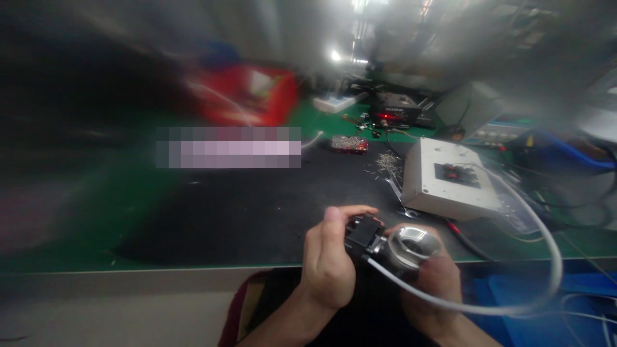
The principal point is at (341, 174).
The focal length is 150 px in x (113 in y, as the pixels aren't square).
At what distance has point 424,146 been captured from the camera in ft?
1.033

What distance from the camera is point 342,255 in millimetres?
132

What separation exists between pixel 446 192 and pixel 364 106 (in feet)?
1.590

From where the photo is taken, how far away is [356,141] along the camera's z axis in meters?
0.393

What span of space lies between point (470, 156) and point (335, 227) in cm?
33.7

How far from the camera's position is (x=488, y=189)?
0.244 meters

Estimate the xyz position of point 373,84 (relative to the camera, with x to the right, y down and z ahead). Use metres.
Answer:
(0.153, -0.562, 0.714)

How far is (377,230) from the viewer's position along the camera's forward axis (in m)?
0.167

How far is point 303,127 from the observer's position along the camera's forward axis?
0.434 meters

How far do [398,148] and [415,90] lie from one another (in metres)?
0.549

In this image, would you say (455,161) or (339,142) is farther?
(339,142)

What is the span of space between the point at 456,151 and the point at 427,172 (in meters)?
0.124

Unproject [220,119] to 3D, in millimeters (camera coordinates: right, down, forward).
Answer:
(-294, -174, 367)

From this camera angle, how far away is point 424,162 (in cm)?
27.7

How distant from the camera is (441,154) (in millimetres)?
302

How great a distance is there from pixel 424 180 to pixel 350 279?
0.662 feet

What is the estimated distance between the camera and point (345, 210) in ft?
0.601

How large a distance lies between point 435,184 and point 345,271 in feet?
0.671

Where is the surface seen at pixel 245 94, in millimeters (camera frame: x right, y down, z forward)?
(-256, -282, 406)
